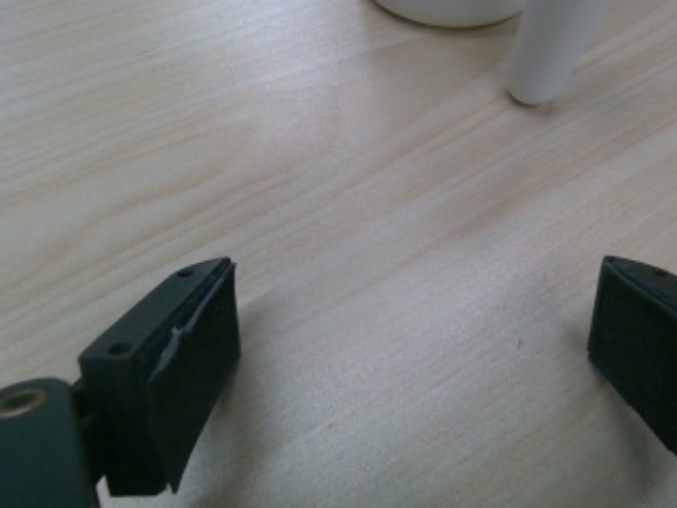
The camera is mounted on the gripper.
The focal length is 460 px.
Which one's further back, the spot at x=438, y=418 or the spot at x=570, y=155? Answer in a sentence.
Between the spot at x=570, y=155 and the spot at x=438, y=418, the one that lies farther from the camera is the spot at x=570, y=155.
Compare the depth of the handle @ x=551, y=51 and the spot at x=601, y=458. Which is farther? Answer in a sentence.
Looking at the handle @ x=551, y=51 and the spot at x=601, y=458, the one further back is the handle @ x=551, y=51.
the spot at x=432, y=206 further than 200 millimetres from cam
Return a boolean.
False
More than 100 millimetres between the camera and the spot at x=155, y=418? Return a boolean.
False
